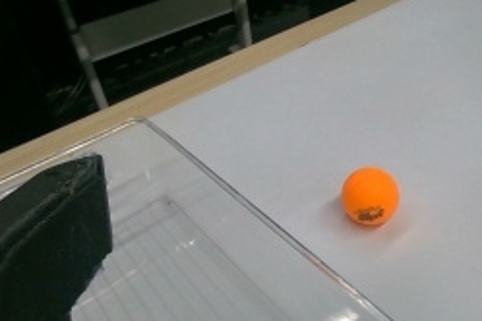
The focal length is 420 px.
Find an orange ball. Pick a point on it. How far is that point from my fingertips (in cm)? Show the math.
Where the fingertips would meet: at (312, 171), depth ≈ 11.4 cm
Orange ball: at (368, 186), depth ≈ 28.8 cm
Ahead = object depth - fingertip depth = 28.8 - 11.4 = 17.4 cm
Right of the fingertips ≈ 5.3 cm
Down from the fingertips ≈ 2.2 cm
Total distance = √(ahead² + right² + down²) = √(17.4² + 5.3² + 2.2²) = 18.3 cm
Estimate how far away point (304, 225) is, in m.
0.314
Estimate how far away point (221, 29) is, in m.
2.548
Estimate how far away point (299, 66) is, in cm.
52.3
